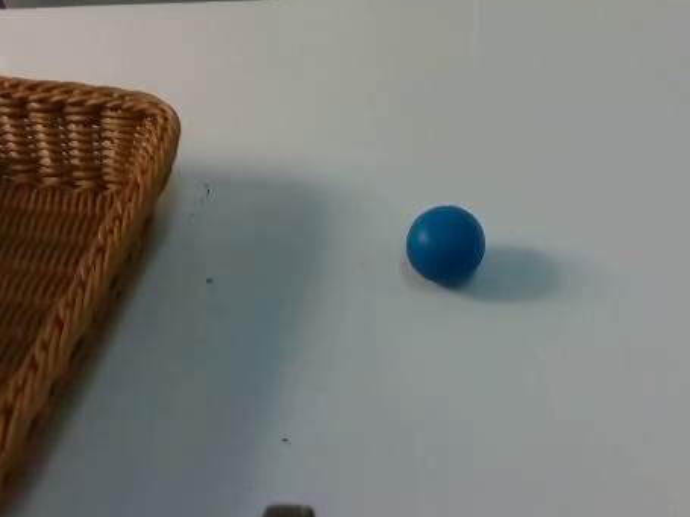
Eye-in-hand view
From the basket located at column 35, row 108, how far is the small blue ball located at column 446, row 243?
261 mm
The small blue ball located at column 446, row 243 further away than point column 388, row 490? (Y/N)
Y
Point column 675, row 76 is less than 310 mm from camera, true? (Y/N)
N
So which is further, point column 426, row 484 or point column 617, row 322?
point column 617, row 322
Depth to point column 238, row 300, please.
535 mm
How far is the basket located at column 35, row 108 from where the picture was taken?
566 mm
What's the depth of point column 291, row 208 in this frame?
590 mm
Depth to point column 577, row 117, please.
641 mm
